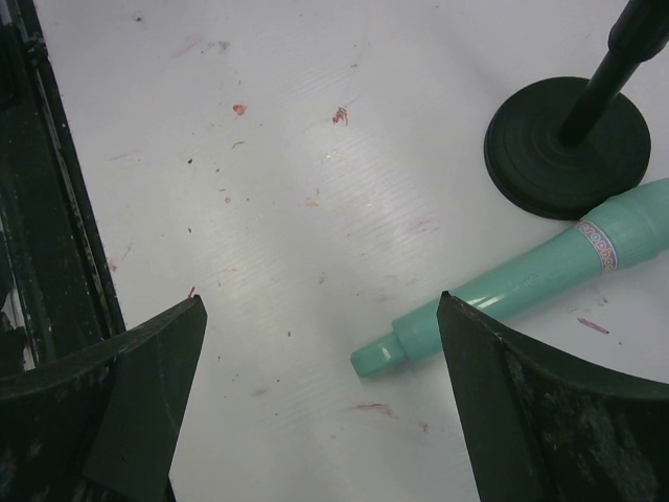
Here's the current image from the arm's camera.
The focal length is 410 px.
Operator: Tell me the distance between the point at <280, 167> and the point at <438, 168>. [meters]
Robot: Approx. 0.127 meters
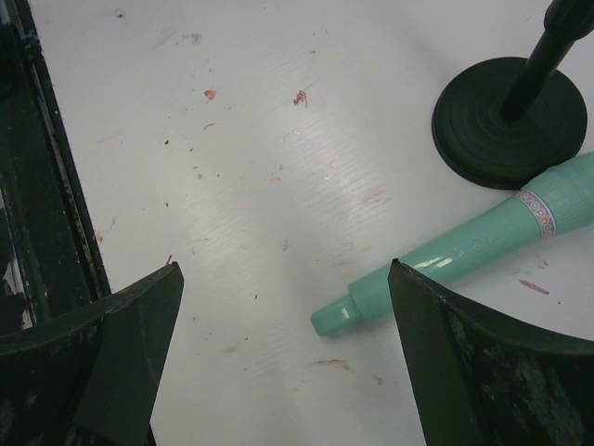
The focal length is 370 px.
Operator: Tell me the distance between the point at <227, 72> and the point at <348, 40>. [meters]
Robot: Approx. 0.121 meters
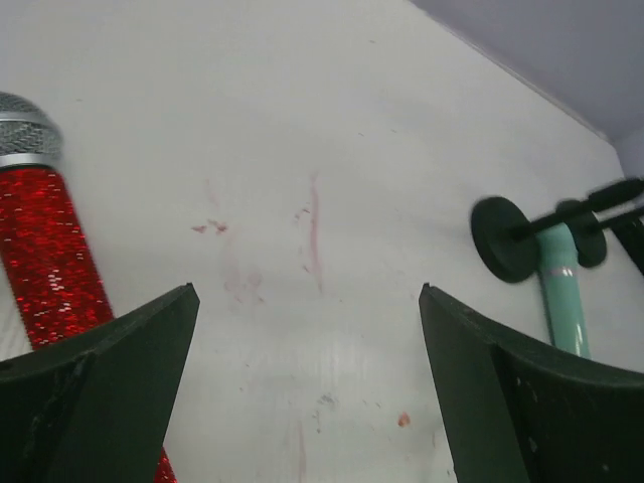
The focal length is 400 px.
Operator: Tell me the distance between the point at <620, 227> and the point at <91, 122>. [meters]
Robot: Approx. 0.765 meters
